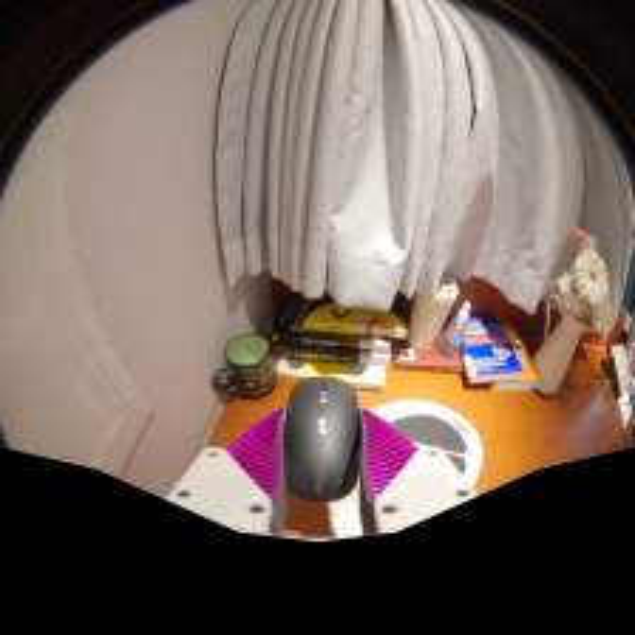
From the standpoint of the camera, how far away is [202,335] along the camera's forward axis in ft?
1.164

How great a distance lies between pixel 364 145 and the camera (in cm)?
27.1

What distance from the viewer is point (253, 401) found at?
442mm

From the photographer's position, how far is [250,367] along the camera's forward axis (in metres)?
0.392

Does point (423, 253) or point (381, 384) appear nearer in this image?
point (423, 253)

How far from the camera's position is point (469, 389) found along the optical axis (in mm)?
445

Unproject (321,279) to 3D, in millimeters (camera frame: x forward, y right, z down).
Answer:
(350, 5, -53)

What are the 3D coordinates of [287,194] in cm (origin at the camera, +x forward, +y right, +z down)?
(32.5, -4.4, -17.7)

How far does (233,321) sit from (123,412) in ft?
0.971

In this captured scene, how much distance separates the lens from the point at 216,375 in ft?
1.275

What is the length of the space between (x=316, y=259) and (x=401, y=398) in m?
0.309

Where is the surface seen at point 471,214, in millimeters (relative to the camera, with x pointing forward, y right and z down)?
(333, 261, -174)

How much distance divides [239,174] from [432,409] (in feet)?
1.757

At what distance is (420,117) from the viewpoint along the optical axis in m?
0.214

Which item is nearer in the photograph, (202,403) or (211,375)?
(202,403)

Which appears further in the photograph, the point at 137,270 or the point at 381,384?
the point at 381,384

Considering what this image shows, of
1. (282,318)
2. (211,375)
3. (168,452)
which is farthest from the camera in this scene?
(282,318)

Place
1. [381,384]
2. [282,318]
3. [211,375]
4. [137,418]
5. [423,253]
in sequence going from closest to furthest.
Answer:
[137,418], [423,253], [211,375], [381,384], [282,318]

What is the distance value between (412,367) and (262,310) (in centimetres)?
37.5

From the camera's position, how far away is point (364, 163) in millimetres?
284

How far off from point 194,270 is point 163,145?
7.17 inches

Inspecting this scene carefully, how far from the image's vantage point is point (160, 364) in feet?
0.843

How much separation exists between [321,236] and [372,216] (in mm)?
75
